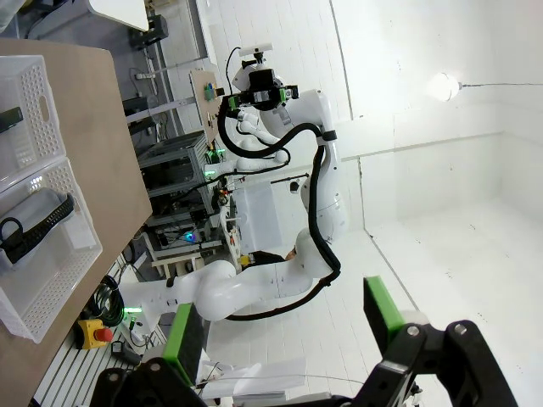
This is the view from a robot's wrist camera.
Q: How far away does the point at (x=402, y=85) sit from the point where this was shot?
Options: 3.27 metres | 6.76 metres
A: 3.27 metres
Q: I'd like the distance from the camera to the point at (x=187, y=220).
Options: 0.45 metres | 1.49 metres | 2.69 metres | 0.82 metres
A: 2.69 metres
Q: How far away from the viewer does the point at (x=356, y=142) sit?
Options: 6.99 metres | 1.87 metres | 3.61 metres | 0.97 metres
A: 3.61 metres
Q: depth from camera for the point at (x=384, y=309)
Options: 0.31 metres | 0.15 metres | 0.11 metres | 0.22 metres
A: 0.11 metres
